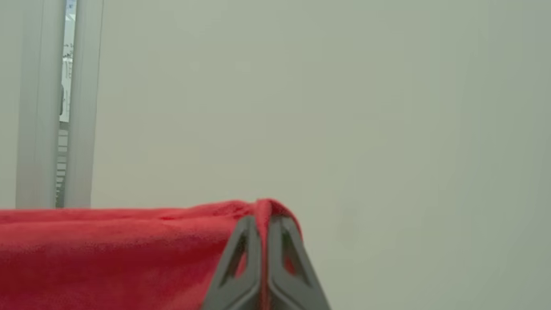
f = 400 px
From the viewpoint of this photo, the point at 504,44 is 51.1 cm away.
The estimated depth of the point at 299,179 from the camera is 48.0 cm.
The actual distance between the point at 299,179 and the point at 141,112 is close to 19.9 cm.
Looking through the camera, the point at 141,112 is about 43.9 cm away.
